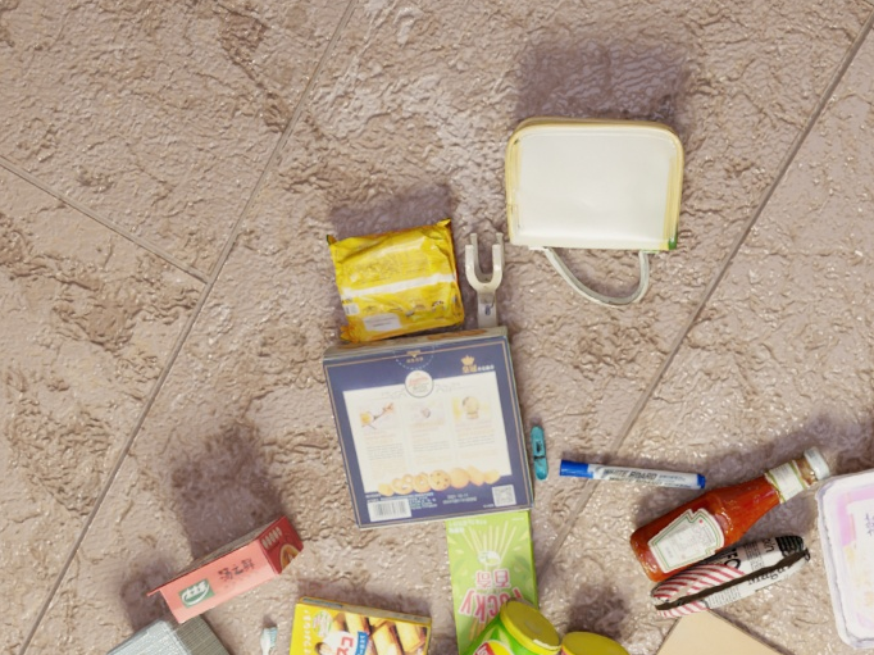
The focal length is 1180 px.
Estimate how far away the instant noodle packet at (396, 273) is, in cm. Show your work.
Edge pixels: (337, 290), (457, 273)
True span ~ 11.8 cm
Apparent span = sqrt((457 - 337)**2 + (290 - 273)**2) = 121 px
Distance = focal length * true span / apparent span = 1180 * 11.8 / 121 = 115.1 cm
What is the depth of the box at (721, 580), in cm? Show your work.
Edge pixels: (654, 608), (804, 542)
True span ~ 16.2 cm
Apparent span = sqrt((804 - 654)**2 + (608 - 542)**2) = 164 px
Distance = focal length * true span / apparent span = 1180 * 16.2 / 164 = 116.6 cm
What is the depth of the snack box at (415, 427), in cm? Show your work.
Edge pixels: (337, 439), (520, 413)
True span ~ 18.1 cm
Apparent span = sqrt((520 - 337)**2 + (439 - 413)**2) = 185 px
Distance = focal length * true span / apparent span = 1180 * 18.1 / 185 = 115.4 cm
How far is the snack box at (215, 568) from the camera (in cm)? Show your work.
Edge pixels: (167, 605), (299, 535)
True span ~ 14.7 cm
Apparent span = sqrt((299 - 167)**2 + (605 - 535)**2) = 149 px
Distance = focal length * true span / apparent span = 1180 * 14.7 / 149 = 116.4 cm
